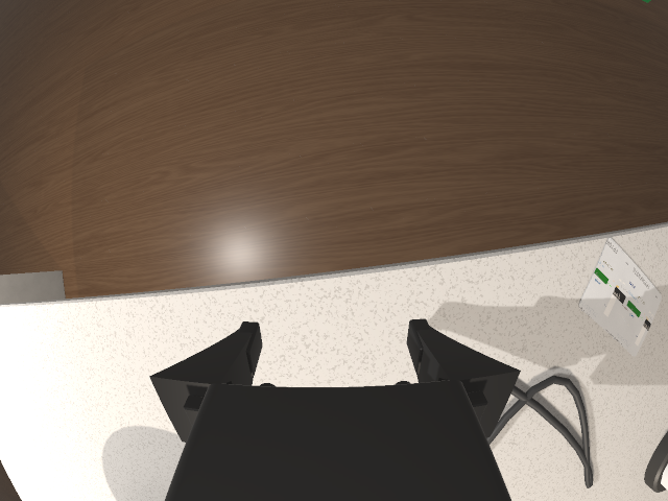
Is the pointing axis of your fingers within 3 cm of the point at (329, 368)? no
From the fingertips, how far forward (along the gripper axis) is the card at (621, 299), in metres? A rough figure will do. 0.02
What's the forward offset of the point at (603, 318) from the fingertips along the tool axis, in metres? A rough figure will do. 0.02
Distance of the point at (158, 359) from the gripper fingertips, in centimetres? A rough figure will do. 14
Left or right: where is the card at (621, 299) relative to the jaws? right
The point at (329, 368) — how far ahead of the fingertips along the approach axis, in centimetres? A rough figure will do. 3
